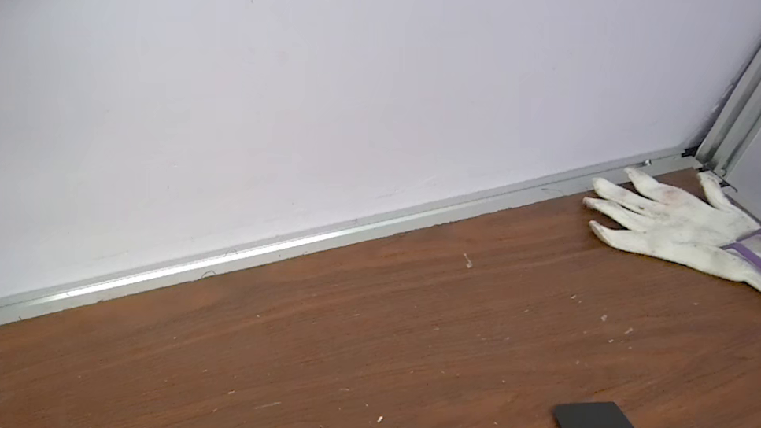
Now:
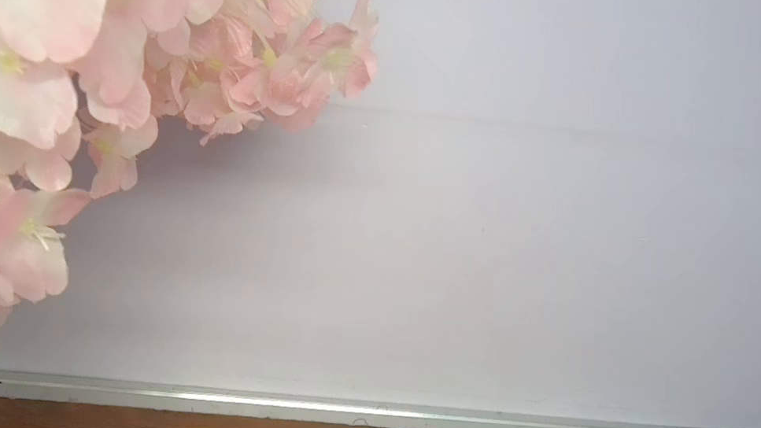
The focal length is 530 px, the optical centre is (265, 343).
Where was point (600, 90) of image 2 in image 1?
out of view
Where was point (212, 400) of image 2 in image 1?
[38, 302]
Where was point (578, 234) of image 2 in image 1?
out of view
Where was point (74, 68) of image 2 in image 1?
out of view
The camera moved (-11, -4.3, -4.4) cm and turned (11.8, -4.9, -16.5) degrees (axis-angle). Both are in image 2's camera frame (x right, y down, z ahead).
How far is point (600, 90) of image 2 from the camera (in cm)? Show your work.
Same point in image 1: out of view, so can't triangulate
Depth by eye ~ 38.9 cm
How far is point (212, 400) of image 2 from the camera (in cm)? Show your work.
Same point in image 1: (38, 302)
Lens distortion: small
Without the rotation = (38, 302) rotated by (-11.8, 4.9, 16.5) degrees = (95, 355)
Disparity in x = 95 - 212 = -117 px
Pixels from centre = 95 - 265 = -170 px
Depth = (focal length * move right - pixels from centre * move ahead) / disparity = (530 * (-11) - (-170) * (-4.4)) / (-117) = (-5830 - 748) / (-117) = -6578 / (-117) = 56.2 cm
